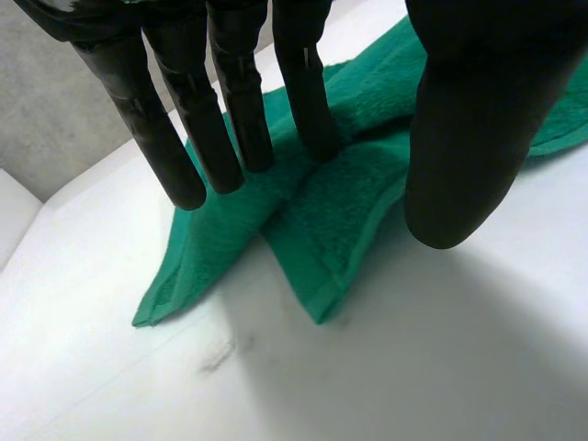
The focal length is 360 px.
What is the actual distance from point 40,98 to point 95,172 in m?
0.136

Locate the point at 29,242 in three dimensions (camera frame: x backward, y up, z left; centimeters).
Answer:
(-46.7, -2.4, 34.6)

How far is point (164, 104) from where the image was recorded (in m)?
0.616

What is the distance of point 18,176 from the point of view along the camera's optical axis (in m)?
0.591

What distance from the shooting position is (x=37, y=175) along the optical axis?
1.969ft

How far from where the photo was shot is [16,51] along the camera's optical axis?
0.521 m

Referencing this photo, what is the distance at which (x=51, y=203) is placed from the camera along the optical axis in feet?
1.842

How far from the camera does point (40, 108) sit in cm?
56.2

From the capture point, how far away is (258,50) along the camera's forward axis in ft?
2.052

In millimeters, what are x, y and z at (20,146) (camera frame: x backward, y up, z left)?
(-575, 124, 441)

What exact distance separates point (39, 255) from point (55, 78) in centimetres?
30.3

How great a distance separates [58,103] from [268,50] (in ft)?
1.143

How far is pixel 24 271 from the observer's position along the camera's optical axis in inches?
15.71

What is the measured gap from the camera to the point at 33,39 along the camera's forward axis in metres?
0.521

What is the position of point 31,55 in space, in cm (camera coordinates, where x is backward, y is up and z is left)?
(-52.9, 24.9, 38.9)

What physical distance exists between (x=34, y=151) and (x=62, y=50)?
16.9cm

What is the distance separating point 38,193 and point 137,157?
0.238 meters
